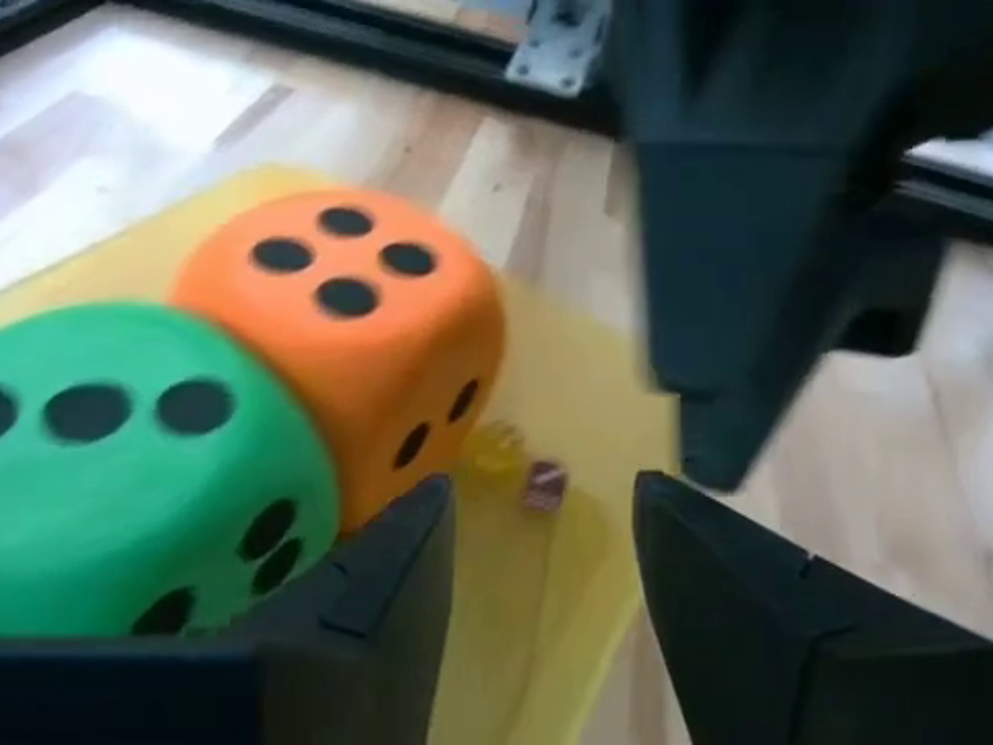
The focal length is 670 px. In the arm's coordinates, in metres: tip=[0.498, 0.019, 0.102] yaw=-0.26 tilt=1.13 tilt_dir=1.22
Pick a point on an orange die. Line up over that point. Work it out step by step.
Orange die: at (338, 278)
Where the gripper would land: (450, 719)
Error right in the picture ≈ -0.046 m
Error up in the picture ≈ 0.085 m
Picture right, in the arm's axes = (cos(yaw), sin(yaw)) = (cos(-0.26), sin(-0.26)) = (0.966, -0.257)
Picture up, in the arm's axes = (-sin(yaw), cos(yaw)) = (0.257, 0.966)
Move = error right × picture right + error up × picture up = -0.046 × (0.966, -0.257) + 0.085 × (0.257, 0.966) = (-0.023, 0.094) m
Goal = tip + move = (0.498, 0.019) + (-0.023, 0.094) = (0.475, 0.113) m
Distance to move = √((-0.023)² + 0.094²) = 0.097 m
Already lined up (within 0.02 m)? 0.097 ≥ 0.02, so no
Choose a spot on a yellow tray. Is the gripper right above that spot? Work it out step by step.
Yellow tray: at (545, 576)
Where the gripper would land: (450, 719)
Error right in the picture ≈ 0.030 m
Error up in the picture ≈ 0.046 m
Picture right, in the arm's axes = (cos(yaw), sin(yaw)) = (cos(-0.26), sin(-0.26)) = (0.966, -0.257)
Picture up, in the arm's axes = (-sin(yaw), cos(yaw)) = (0.257, 0.966)
Move = error right × picture right + error up × picture up = 0.030 × (0.966, -0.257) + 0.046 × (0.257, 0.966) = (0.041, 0.037) m
Goal = tip + move = (0.498, 0.019) + (0.041, 0.037) = (0.539, 0.056) m
Distance to move = √(0.041² + 0.037²) = 0.055 m
Lined up (within 0.02 m)? 0.055 ≥ 0.02, so no
